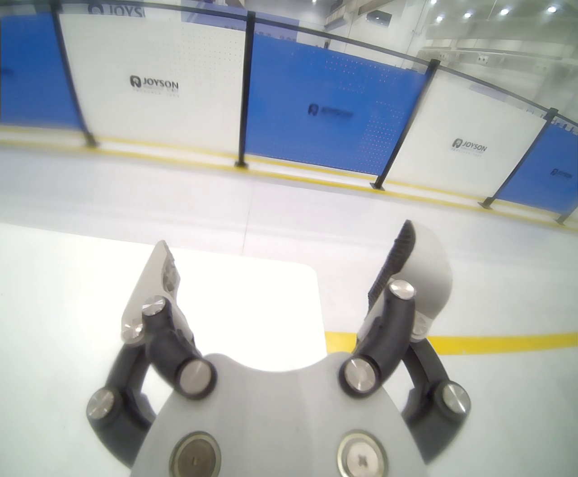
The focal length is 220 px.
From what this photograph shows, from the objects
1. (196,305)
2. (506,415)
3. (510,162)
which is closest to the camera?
(196,305)

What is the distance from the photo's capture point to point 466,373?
98.9 centimetres

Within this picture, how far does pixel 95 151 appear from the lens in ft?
6.087

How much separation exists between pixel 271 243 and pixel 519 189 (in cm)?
295.4

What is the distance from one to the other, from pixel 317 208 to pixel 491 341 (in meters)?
1.350

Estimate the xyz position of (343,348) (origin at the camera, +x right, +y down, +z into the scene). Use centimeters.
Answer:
(26.4, 55.6, 100.6)

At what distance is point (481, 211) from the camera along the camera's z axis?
219.0 cm

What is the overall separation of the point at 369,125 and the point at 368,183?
1.845 feet

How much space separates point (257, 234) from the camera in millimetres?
1453

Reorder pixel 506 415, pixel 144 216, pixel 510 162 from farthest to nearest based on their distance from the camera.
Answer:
pixel 510 162 > pixel 144 216 > pixel 506 415

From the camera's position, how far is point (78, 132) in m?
1.876

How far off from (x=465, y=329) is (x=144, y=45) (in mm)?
2833

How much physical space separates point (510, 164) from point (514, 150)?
0.524 feet

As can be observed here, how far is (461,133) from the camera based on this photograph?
6.411ft

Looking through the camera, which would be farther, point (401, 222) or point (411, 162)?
point (411, 162)

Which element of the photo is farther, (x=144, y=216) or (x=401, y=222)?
(x=401, y=222)

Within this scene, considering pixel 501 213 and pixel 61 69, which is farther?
pixel 501 213

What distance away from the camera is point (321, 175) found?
215.7cm

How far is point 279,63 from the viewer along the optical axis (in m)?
1.611

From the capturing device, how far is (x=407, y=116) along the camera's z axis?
1.861 metres

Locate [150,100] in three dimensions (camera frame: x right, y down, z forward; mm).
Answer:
(-1143, -1084, 1750)

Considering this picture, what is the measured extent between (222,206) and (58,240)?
46.96 inches

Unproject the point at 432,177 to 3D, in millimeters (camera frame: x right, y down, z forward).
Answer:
(1528, -549, 2252)
